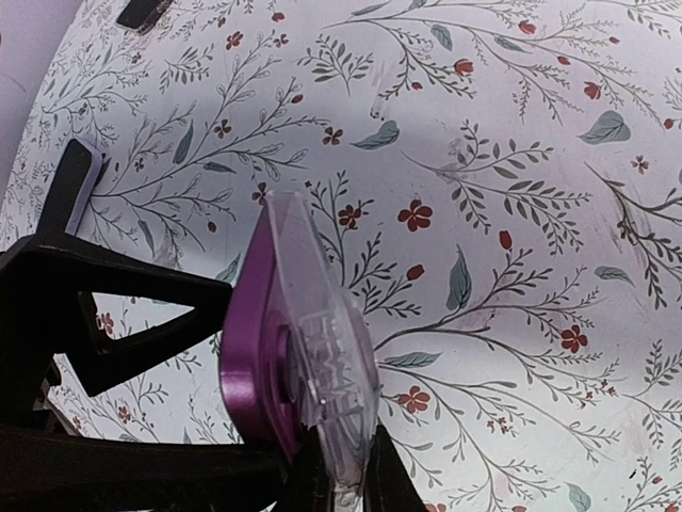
Q1. Give the depth of pixel (419,258) relative to the camera.
A1. ~183mm

Q2. How big is the depth gap between pixel (153,233) and pixel (595,484)?
A2. ~106mm

Q3. I need to know which is nearer the camera, pixel (48,345) or pixel (612,430).
A3. pixel (48,345)

Q4. How far is it from pixel (419,258) over to pixel (546,233)?
A4. ~67mm

Q5. How far are pixel (243,220) and pixel (48,345) from each other?
A5. ~136mm

Q6. Check whether the distance from the camera to pixel (546,233) exceeds 87mm.
A6. yes

Q7. From this vantage point, how far off is pixel (243,220)?
A7. ~218mm

